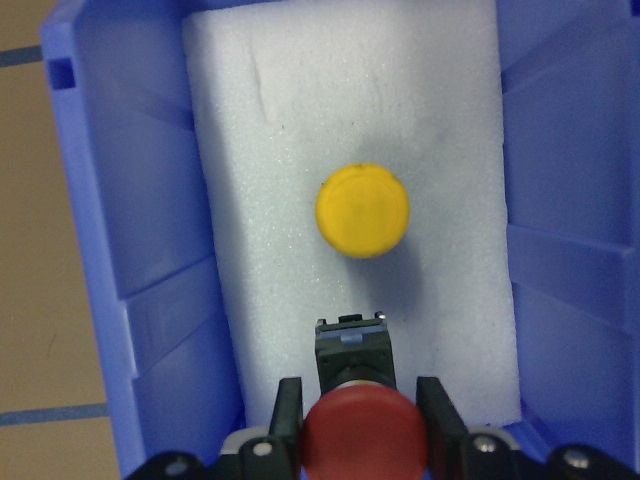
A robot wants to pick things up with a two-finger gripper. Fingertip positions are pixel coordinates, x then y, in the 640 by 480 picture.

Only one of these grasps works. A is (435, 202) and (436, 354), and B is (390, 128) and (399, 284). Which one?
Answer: B

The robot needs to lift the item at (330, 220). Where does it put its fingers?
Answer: [[315, 256], [406, 160]]

